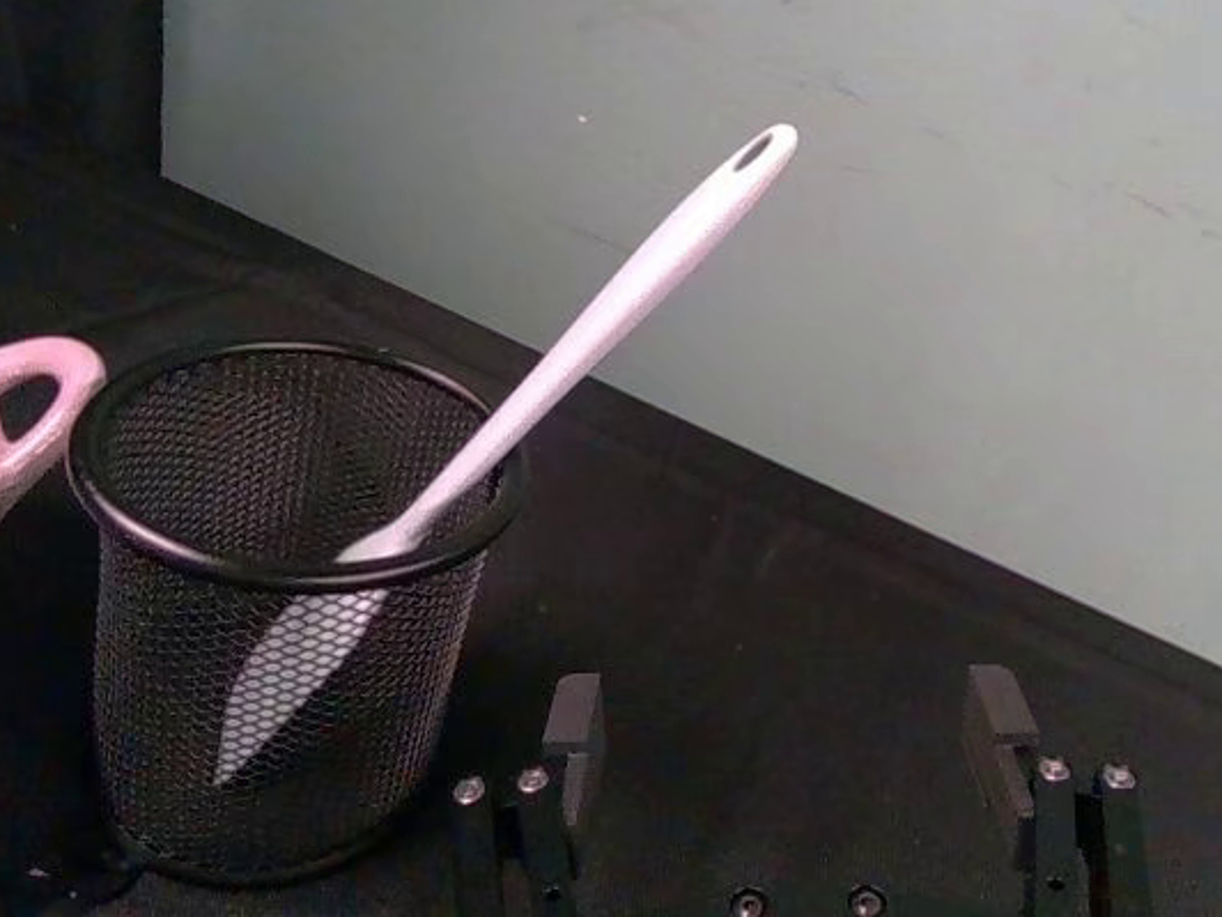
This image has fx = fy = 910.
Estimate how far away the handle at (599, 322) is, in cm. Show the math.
Actual size ≈ 13.1 cm
Edges: (398, 524), (793, 129)
Size in pixels = √((793 - 398)² + (524 - 129)²) = 559 px
Distance = focal length · actual size / size in pixels = 910 · 13.1 / 559 = 21.3 cm
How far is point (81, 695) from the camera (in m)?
0.25
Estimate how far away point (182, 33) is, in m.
0.84
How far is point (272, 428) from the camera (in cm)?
23.3
